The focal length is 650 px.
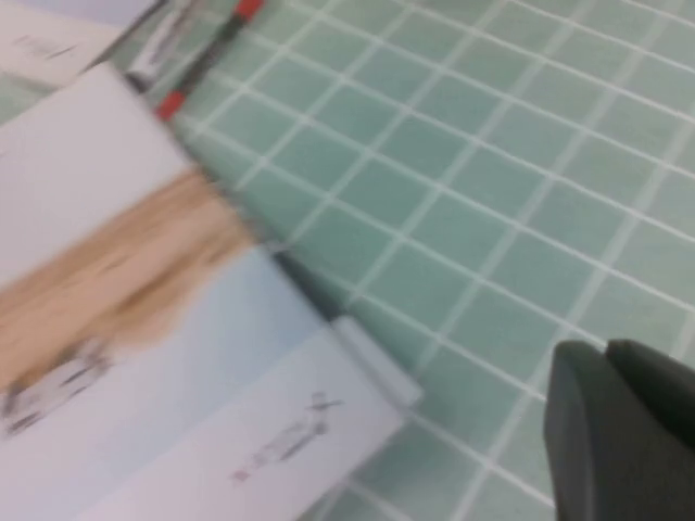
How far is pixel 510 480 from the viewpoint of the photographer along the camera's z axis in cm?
27.7

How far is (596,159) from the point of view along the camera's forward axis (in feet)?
1.208

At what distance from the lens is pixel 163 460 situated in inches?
10.61

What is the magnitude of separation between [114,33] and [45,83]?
5.6 centimetres

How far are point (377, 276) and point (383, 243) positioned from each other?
0.020 metres

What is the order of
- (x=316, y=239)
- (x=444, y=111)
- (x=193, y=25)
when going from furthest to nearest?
1. (x=193, y=25)
2. (x=444, y=111)
3. (x=316, y=239)

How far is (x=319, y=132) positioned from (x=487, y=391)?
18.0 cm

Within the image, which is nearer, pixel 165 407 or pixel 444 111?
pixel 165 407

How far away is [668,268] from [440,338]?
0.121 metres

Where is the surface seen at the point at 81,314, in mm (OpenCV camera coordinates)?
(-121, 22, 310)

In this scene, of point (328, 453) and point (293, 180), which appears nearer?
point (328, 453)

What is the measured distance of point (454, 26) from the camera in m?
0.431

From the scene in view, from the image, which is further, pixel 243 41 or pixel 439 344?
pixel 243 41

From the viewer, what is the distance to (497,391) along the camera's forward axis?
0.299 m

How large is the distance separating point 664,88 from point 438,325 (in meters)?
0.212

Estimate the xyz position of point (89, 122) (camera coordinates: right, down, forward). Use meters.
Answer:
(-0.142, -0.083, 0.377)

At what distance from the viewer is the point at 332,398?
27.8 cm

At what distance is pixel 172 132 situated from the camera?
39.2 centimetres

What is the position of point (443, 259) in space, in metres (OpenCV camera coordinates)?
(0.054, -0.004, 0.338)

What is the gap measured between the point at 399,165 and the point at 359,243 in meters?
0.058

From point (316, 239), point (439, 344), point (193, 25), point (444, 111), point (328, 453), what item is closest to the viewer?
point (328, 453)

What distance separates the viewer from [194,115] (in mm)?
399

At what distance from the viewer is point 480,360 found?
0.307m
